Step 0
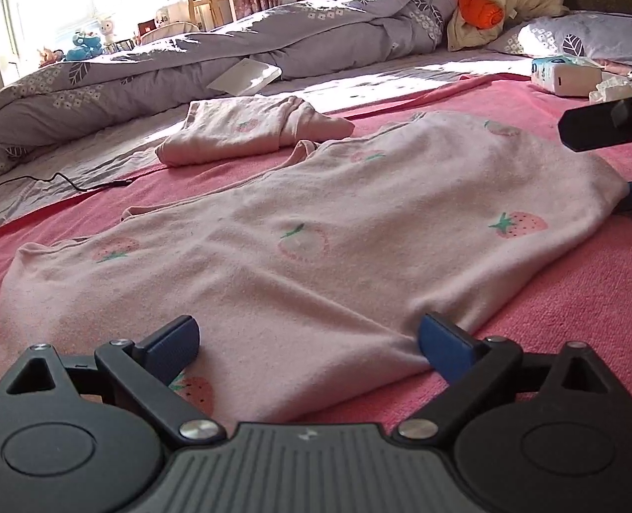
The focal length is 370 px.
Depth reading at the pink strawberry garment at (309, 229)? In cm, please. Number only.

21.1

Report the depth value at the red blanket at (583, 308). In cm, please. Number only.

13.0

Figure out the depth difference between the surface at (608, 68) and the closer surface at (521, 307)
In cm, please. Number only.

49.4

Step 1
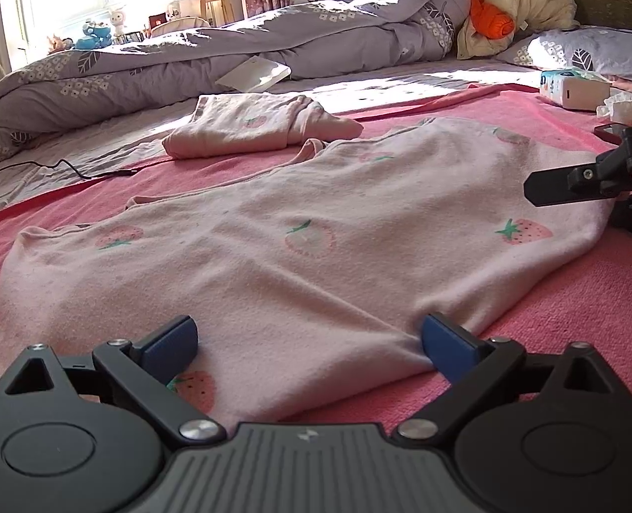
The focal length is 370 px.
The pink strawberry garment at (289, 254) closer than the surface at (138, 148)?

Yes.

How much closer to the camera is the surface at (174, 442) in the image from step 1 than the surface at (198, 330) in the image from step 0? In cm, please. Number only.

8.6

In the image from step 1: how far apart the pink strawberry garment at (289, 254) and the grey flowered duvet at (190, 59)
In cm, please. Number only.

88.6

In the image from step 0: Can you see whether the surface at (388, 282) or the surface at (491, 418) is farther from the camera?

surface at (388, 282)

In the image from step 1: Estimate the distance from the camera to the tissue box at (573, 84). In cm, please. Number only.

45.2

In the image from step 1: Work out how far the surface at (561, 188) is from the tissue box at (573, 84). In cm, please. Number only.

47.0

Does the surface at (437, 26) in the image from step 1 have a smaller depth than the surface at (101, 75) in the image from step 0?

No.

